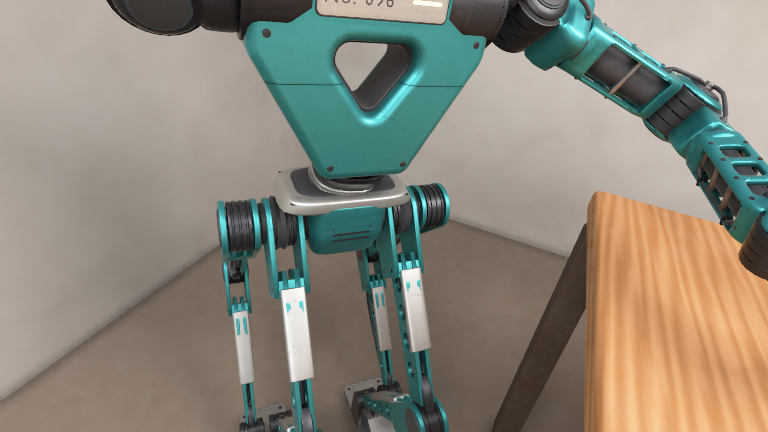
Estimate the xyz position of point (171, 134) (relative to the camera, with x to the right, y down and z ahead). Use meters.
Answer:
(-0.647, -0.248, 1.271)

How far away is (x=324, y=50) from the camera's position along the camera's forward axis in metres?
0.463

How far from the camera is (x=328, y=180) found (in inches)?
24.26

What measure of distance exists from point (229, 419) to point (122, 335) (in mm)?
453

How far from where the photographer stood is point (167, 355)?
3.966 ft

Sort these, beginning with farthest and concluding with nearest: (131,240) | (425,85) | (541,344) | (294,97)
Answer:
(131,240), (541,344), (425,85), (294,97)

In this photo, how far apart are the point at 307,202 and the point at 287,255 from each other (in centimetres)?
108.9

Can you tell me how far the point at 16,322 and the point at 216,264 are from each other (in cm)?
60.9

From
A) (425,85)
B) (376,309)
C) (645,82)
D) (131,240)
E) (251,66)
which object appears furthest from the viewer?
(251,66)

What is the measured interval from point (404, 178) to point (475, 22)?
1528 mm

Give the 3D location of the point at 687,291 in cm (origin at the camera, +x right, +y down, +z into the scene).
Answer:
(41.4, 10.3, 57.0)

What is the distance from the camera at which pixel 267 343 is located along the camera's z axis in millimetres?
1287

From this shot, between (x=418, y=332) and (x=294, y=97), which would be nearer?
(x=294, y=97)

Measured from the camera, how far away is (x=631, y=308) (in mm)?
526

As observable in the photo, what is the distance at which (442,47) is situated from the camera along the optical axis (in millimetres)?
513

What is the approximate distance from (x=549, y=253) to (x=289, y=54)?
5.592 ft

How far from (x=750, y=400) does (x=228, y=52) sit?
1495 mm

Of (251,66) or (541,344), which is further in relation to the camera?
(251,66)

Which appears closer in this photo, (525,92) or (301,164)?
(525,92)

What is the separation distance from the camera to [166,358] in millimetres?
1200

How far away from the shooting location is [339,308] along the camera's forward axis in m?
1.447

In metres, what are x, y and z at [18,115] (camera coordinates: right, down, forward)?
(-0.776, -0.213, 0.886)

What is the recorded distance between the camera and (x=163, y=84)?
46.85 inches
